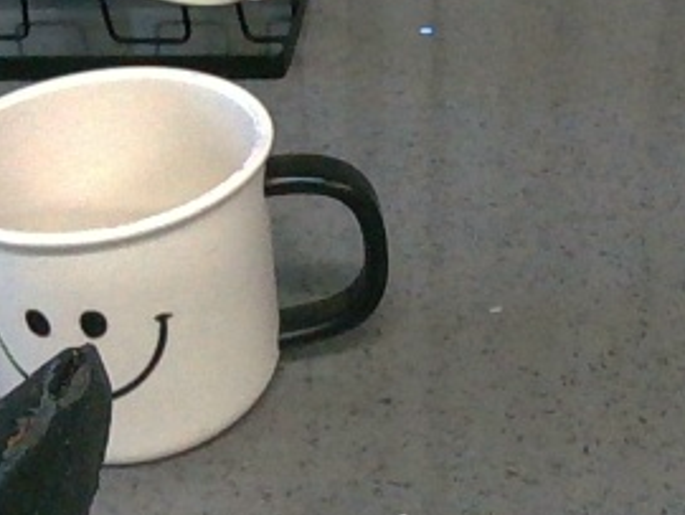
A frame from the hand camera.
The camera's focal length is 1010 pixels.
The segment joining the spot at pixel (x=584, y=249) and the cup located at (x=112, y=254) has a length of 7.7 inches.
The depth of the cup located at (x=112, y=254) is 10.0 inches.
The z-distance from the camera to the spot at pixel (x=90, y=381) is 4.0 inches.
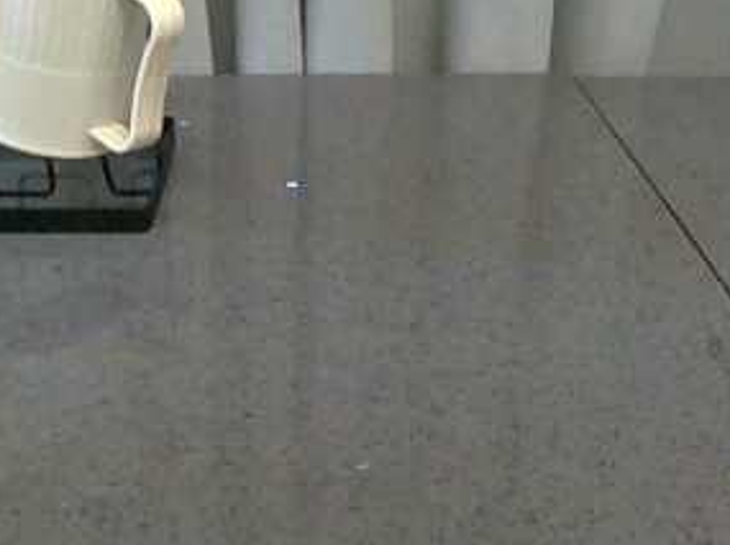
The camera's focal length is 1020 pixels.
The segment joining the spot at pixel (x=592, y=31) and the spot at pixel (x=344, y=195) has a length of 11.8 inches.
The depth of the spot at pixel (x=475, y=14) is 29.1 inches.
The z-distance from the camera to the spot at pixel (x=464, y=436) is 14.6 inches.
